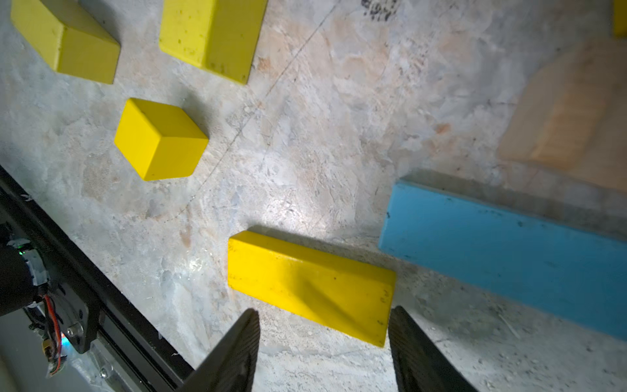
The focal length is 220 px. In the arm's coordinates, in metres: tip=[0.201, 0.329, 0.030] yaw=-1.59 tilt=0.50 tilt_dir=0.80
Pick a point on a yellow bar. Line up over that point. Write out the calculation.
Yellow bar: at (309, 288)
Going straight down, the gripper lands at: (326, 305)
Error right in the image: about -0.009 m
Error up in the image: about 0.006 m
Image right, in the arm's axes = (cos(yaw), sin(yaw)) = (cos(-1.59), sin(-1.59)) = (-0.019, -1.000)
Image up, in the arm's axes = (-sin(yaw), cos(yaw)) = (1.000, -0.019)
Move = error right * image right + error up * image up = -0.009 * (-0.019, -1.000) + 0.006 * (1.000, -0.019) = (0.006, 0.009) m
Target = tip + move = (0.201, 0.329) + (0.006, 0.009) = (0.207, 0.338) m
Distance to move = sqrt(0.006^2 + 0.009^2) = 0.011 m
Lined up already (within 0.02 m)? 0.011 < 0.02, so yes
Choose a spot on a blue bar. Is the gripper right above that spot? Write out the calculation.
Blue bar: at (502, 251)
Going straight down, the gripper lands at: (326, 305)
Error right in the image: about 0.064 m
Error up in the image: about 0.034 m
Image right, in the arm's axes = (cos(yaw), sin(yaw)) = (cos(-1.59), sin(-1.59)) = (-0.019, -1.000)
Image up, in the arm's axes = (-sin(yaw), cos(yaw)) = (1.000, -0.019)
Move = error right * image right + error up * image up = 0.064 * (-0.019, -1.000) + 0.034 * (1.000, -0.019) = (0.033, -0.065) m
Target = tip + move = (0.201, 0.329) + (0.033, -0.065) = (0.234, 0.264) m
Distance to move = sqrt(0.033^2 + (-0.065)^2) = 0.073 m
Lined up (within 0.02 m)? 0.073 >= 0.02, so no
